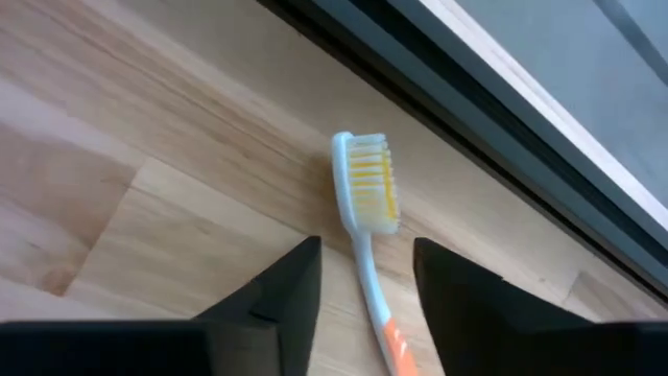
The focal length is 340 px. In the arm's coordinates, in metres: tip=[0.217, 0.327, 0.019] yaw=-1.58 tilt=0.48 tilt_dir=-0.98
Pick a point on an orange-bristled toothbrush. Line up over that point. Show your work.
Orange-bristled toothbrush: at (367, 232)
Where the gripper would land: (365, 248)
Gap right in the picture ≈ -0.001 m
Gap up in the picture ≈ 0.006 m
Picture right, in the arm's axes = (cos(yaw), sin(yaw)) = (cos(-1.58), sin(-1.58)) = (-0.009, -1.000)
Picture up, in the arm's axes = (-sin(yaw), cos(yaw)) = (1.000, -0.009)
Move = gap right * picture right + gap up * picture up = -0.001 * (-0.009, -1.000) + 0.006 * (1.000, -0.009) = (0.006, 0.001) m
Target = tip + move = (0.217, 0.327) + (0.006, 0.001) = (0.223, 0.328) m
Distance to move = sqrt(0.006^2 + 0.001^2) = 0.006 m
Lined up before the move (within 0.02 m)? 0.006 < 0.02, so yes
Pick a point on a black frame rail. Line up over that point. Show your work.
Black frame rail: at (438, 84)
Where the gripper would land: (365, 248)
Gap right in the picture ≈ 0.018 m
Gap up in the picture ≈ 0.051 m
Picture right, in the arm's axes = (cos(yaw), sin(yaw)) = (cos(-1.58), sin(-1.58)) = (-0.009, -1.000)
Picture up, in the arm's axes = (-sin(yaw), cos(yaw)) = (1.000, -0.009)
Move = gap right * picture right + gap up * picture up = 0.018 * (-0.009, -1.000) + 0.051 * (1.000, -0.009) = (0.051, -0.018) m
Target = tip + move = (0.217, 0.327) + (0.051, -0.018) = (0.268, 0.309) m
Distance to move = sqrt(0.051^2 + (-0.018)^2) = 0.054 m
Lined up before the move (within 0.02 m)? 0.054 >= 0.02, so no
